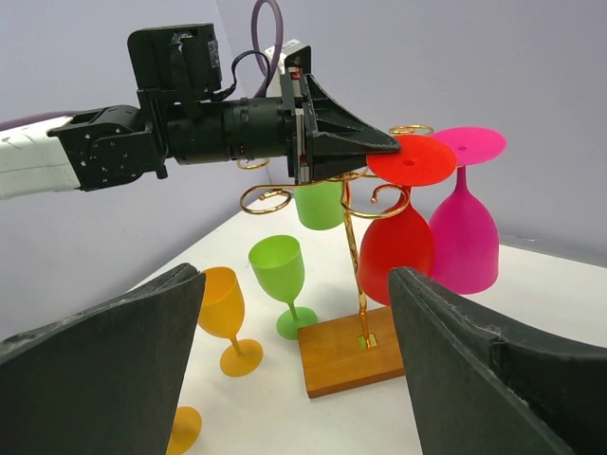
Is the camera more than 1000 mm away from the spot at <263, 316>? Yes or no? No.
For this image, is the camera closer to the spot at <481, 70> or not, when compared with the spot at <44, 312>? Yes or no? Yes.
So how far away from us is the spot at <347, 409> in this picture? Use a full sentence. The camera sees the spot at <347, 409> at a depth of 510 mm.
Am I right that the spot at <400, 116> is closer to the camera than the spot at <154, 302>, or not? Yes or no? No.
